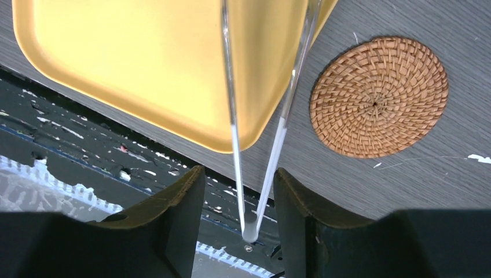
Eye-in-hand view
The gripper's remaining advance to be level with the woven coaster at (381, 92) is eight centimetres.
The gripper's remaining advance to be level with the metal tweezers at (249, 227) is three centimetres.
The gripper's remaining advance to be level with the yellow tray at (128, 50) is eleven centimetres.
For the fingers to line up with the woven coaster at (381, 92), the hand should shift twelve centimetres right.
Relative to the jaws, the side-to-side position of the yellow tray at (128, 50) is nine centimetres left.
